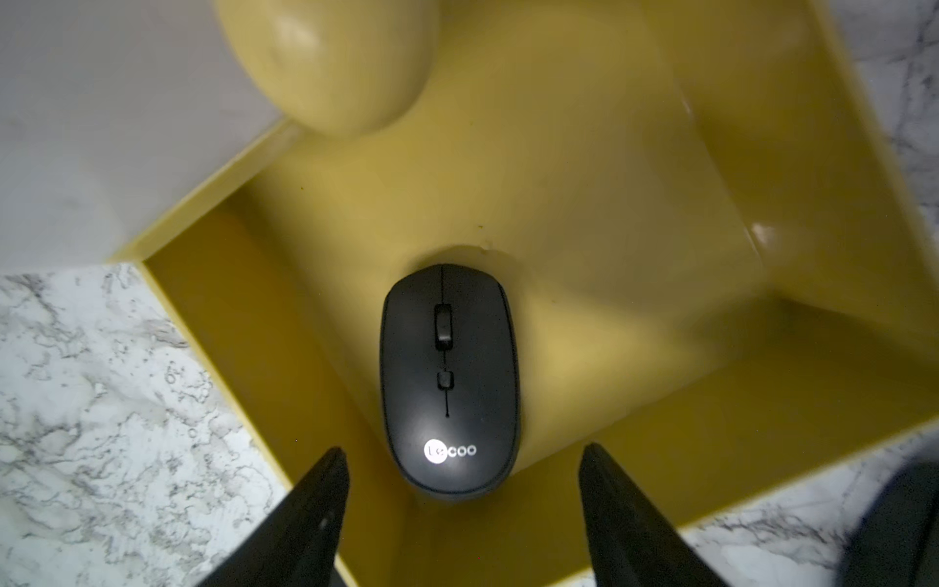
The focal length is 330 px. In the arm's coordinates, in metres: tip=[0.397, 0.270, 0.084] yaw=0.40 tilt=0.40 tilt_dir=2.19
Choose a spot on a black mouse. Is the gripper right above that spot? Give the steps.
Black mouse: at (448, 359)
Spot straight below the gripper: (468, 415)
Offset right in the image ≈ -0.009 m
Offset up in the image ≈ 0.020 m
Image right, in the arm's axes = (cos(yaw), sin(yaw)) = (cos(0.40), sin(0.40)) = (0.921, 0.389)
Image up, in the arm's axes = (-sin(yaw), cos(yaw)) = (-0.389, 0.921)
Move = offset right · image right + offset up · image up = -0.009 · (0.921, 0.389) + 0.020 · (-0.389, 0.921) = (-0.016, 0.015) m
New position = tip + move = (0.397, 0.270) + (-0.016, 0.015) = (0.381, 0.285) m
Length of the move = √((-0.016)² + 0.015²) = 0.022 m
Lined up (within 0.02 m)? 0.022 ≥ 0.02, so no
